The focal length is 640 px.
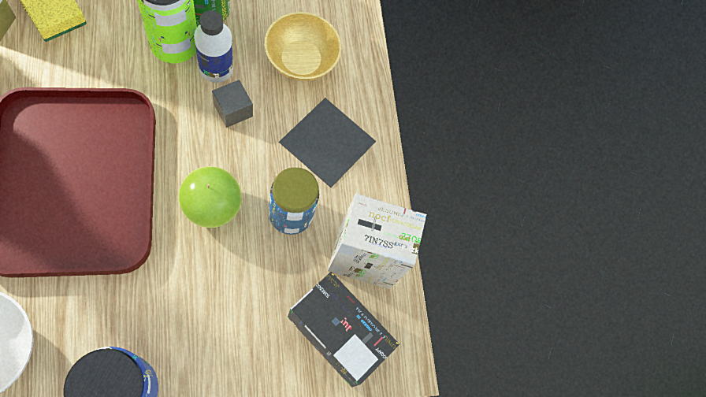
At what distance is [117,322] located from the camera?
81.6 centimetres

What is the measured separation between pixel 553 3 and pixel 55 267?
1882mm

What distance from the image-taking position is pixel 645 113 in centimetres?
208.9

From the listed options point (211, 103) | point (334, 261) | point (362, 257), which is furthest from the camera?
point (211, 103)

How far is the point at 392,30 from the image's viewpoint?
2.045m

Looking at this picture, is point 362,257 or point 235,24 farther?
point 235,24

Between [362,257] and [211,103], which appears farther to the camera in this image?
[211,103]

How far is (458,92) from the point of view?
200.7 cm

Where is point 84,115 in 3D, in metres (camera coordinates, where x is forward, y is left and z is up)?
(0.895, 0.376, 0.117)

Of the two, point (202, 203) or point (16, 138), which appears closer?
point (202, 203)

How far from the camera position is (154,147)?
35.30 inches

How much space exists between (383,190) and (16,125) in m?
0.516

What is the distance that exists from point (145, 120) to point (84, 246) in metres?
0.194

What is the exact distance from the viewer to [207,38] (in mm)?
852

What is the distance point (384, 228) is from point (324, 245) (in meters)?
0.160

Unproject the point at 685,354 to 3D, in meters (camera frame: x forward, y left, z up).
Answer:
(1.839, -0.958, -0.450)

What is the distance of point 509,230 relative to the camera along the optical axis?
1.881 meters

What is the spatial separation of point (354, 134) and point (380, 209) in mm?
220

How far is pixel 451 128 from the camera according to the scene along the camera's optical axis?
6.435 ft

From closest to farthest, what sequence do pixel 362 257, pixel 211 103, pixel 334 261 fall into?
pixel 362 257, pixel 334 261, pixel 211 103

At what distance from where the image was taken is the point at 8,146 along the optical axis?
2.837 ft

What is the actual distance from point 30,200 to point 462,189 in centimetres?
129.8

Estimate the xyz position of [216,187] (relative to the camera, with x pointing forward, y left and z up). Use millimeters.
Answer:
(816, 175, 15)
